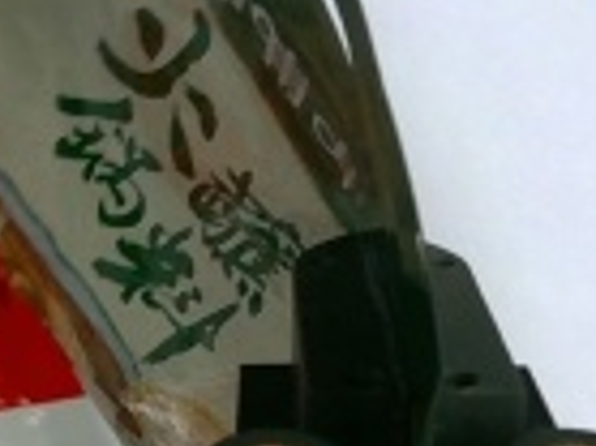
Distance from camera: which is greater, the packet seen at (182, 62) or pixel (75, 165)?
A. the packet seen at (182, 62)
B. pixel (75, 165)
B
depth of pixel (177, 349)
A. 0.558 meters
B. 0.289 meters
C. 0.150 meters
C
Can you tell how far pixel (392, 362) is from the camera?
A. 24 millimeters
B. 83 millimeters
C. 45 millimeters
B
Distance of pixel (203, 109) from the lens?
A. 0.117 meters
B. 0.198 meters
A
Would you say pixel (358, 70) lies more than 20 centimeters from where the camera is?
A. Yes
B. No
B
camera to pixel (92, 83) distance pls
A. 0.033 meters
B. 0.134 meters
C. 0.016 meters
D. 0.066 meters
B
